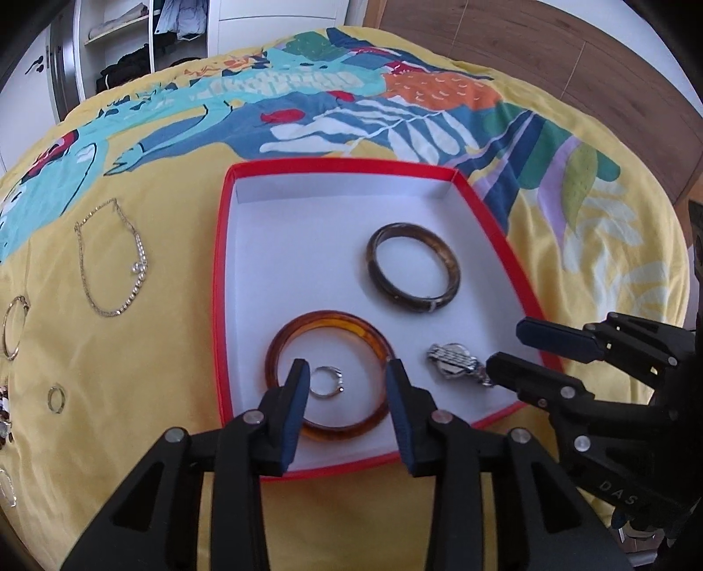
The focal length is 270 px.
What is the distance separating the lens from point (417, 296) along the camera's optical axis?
0.574 feet

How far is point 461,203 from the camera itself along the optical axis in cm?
22.4

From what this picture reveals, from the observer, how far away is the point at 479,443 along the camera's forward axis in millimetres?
65

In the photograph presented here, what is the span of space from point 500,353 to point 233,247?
0.179 meters

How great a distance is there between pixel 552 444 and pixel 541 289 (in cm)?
13.5

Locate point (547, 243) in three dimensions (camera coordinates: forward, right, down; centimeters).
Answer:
(22.3, 20.9, -5.5)

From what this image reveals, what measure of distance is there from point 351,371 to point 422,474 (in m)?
0.091

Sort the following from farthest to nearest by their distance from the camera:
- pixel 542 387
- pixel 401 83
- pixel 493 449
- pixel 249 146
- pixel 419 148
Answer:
pixel 401 83, pixel 419 148, pixel 249 146, pixel 542 387, pixel 493 449

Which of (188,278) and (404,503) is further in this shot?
(188,278)

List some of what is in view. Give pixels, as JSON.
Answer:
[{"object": "ring", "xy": [326, 383]}]

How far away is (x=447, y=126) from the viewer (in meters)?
0.350

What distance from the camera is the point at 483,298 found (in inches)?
7.65

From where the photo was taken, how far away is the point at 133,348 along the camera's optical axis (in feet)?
0.428

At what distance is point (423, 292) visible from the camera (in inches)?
7.33

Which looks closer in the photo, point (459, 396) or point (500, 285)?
point (459, 396)

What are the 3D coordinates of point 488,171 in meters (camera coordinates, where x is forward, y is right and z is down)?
(0.296, 0.187, -0.167)

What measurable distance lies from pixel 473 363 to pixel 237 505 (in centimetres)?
15.7

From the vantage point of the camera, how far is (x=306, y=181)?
0.203m
